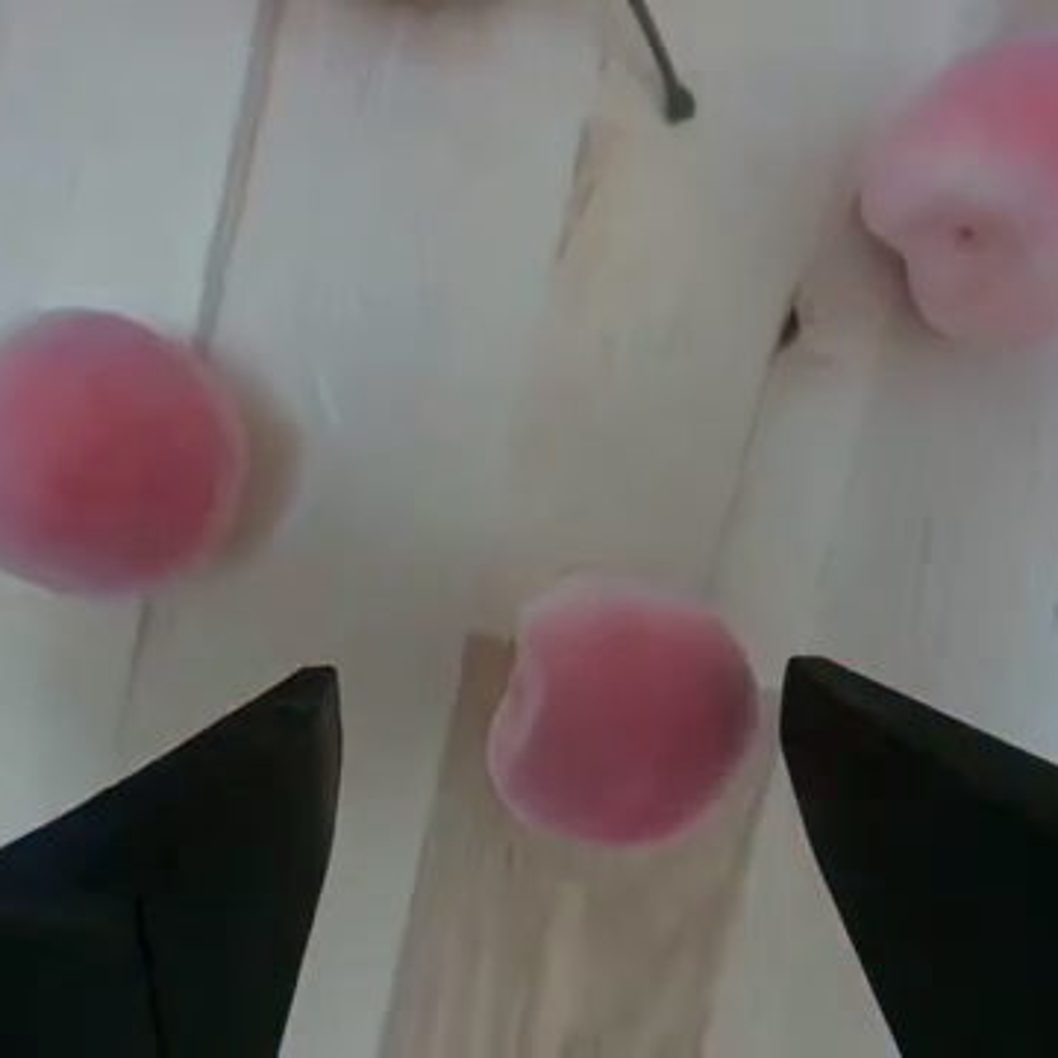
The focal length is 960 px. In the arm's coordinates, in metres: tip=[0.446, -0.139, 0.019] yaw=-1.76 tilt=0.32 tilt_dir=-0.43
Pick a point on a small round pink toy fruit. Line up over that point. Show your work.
Small round pink toy fruit: at (618, 709)
Spot straight below the gripper: (558, 704)
Error right in the picture ≈ 0.007 m
Error up in the picture ≈ -0.001 m
Picture right, in the arm's axes = (cos(yaw), sin(yaw)) = (cos(-1.76), sin(-1.76)) = (-0.188, -0.982)
Picture up, in the arm's axes = (-sin(yaw), cos(yaw)) = (0.982, -0.188)
Move = error right × picture right + error up × picture up = 0.007 × (-0.188, -0.982) + (-0.001) × (0.982, -0.188) = (-0.002, -0.007) m
Target = tip + move = (0.446, -0.139) + (-0.002, -0.007) = (0.444, -0.146) m
Length of the move = √((-0.002)² + (-0.007)²) = 0.007 m
Lined up to begin with (within 0.02 m)? 0.007 < 0.02, so yes
